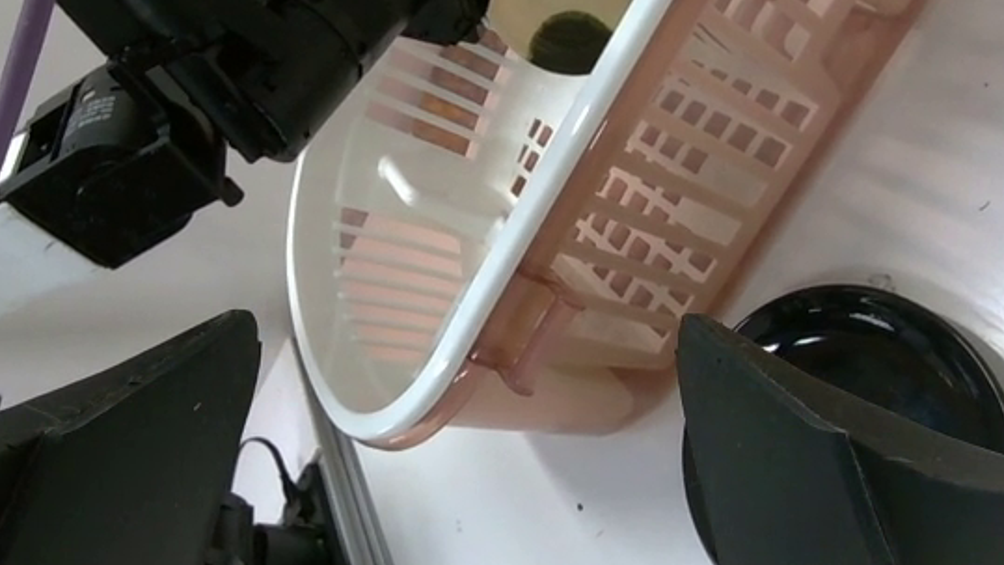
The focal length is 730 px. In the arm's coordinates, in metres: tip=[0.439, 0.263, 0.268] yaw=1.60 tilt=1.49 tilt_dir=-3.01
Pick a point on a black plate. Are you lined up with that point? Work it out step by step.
Black plate: at (863, 340)
Spot straight below the gripper: (975, 500)
Offset right in the picture ≈ -0.017 m
Offset up in the picture ≈ 0.069 m
Picture right, in the arm's axes = (cos(yaw), sin(yaw)) = (cos(1.60), sin(1.60)) = (-0.029, 1.000)
Picture up, in the arm's axes = (-sin(yaw), cos(yaw)) = (-1.000, -0.029)
Move = offset right × picture right + offset up × picture up = -0.017 × (-0.029, 1.000) + 0.069 × (-1.000, -0.029) = (-0.069, -0.019) m
New position = tip + move = (0.439, 0.263) + (-0.069, -0.019) = (0.370, 0.244) m
Distance to move = √((-0.069)² + (-0.019)²) = 0.072 m
Lined up (within 0.02 m)? 0.072 ≥ 0.02, so no
